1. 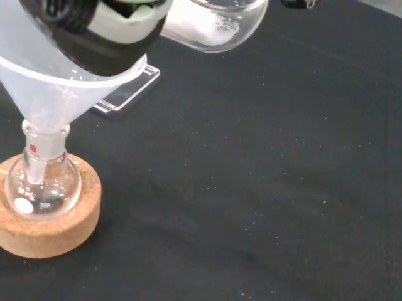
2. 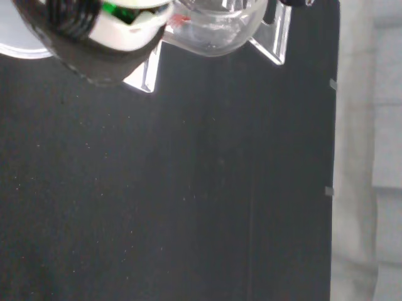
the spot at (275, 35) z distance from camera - 34 cm
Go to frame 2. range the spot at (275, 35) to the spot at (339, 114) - 83 cm
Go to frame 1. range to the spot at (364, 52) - 66 cm
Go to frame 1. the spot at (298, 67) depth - 56 cm
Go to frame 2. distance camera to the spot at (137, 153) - 43 cm
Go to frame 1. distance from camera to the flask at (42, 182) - 25 cm
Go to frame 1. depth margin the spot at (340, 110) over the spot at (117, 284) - 24 cm
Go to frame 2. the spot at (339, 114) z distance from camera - 110 cm
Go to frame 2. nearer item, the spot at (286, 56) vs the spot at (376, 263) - the spot at (286, 56)
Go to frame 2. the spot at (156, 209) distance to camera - 45 cm
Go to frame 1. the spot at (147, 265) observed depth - 29 cm
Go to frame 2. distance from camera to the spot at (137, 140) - 43 cm
